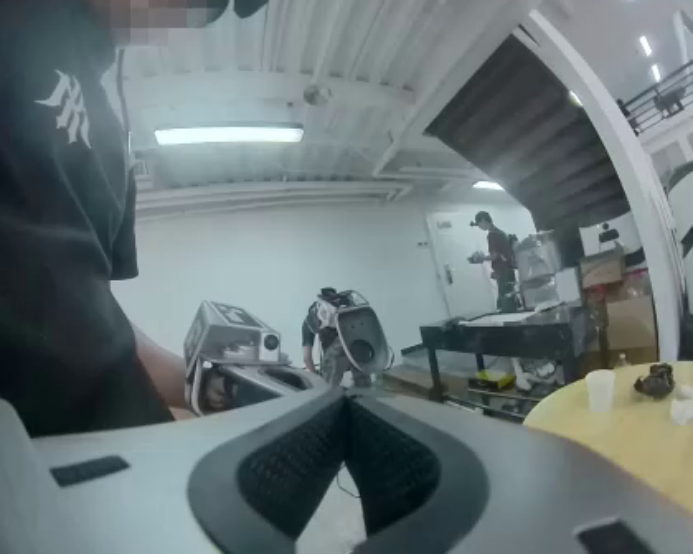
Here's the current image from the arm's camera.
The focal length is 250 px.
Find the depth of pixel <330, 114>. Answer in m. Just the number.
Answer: 2.169
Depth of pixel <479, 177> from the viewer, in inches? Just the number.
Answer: 137.6
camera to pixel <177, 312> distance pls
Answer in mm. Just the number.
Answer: 2510
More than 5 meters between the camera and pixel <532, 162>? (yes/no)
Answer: no
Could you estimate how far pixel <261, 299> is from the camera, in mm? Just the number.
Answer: 2840
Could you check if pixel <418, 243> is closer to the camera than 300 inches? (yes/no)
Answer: yes
